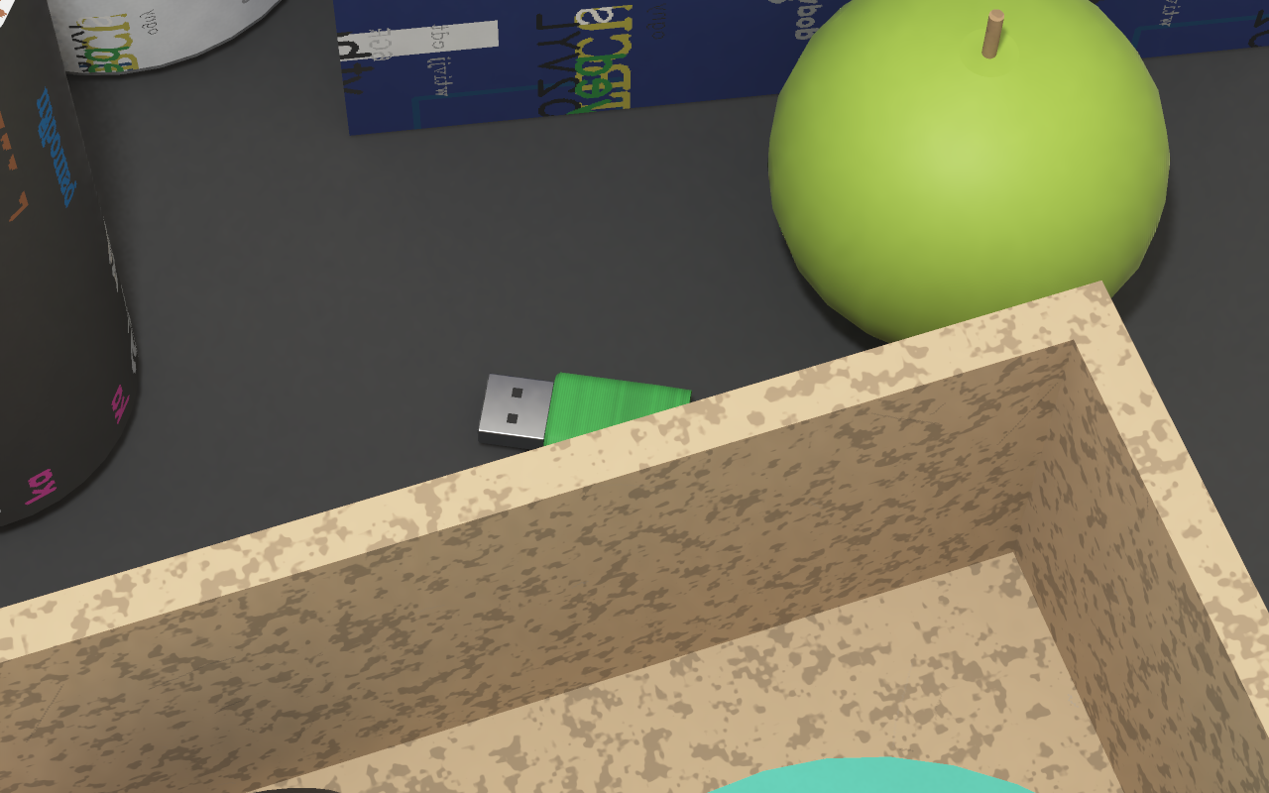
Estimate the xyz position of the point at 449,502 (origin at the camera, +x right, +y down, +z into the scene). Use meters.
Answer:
(-0.027, 0.015, 0.428)

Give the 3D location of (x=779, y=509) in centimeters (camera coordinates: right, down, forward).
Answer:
(2.3, 1.8, 45.9)

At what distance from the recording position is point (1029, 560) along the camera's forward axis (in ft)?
1.634

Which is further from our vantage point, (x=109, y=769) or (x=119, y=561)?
(x=119, y=561)

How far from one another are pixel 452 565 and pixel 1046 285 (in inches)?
4.59

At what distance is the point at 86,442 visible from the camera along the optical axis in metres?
0.499

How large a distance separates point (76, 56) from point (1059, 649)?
0.212 metres

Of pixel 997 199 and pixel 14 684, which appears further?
pixel 997 199

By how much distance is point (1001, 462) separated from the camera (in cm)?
47.3

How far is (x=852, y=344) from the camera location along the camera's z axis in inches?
20.85

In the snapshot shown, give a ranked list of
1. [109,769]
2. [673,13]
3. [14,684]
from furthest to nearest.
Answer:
1. [673,13]
2. [109,769]
3. [14,684]

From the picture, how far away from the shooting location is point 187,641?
429mm

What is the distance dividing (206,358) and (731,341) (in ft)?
0.310

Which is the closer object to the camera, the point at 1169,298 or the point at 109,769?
the point at 109,769

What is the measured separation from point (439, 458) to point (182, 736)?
8.3cm

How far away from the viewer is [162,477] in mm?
514

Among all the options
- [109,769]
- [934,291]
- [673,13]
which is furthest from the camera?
[673,13]

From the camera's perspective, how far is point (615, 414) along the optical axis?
1.681ft

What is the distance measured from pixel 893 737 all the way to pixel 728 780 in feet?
0.095

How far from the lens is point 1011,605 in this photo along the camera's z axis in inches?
19.72

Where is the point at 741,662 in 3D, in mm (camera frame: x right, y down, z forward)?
(18, 45, 495)

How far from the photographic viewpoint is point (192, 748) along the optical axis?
461 millimetres

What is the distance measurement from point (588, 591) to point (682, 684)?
0.130 feet
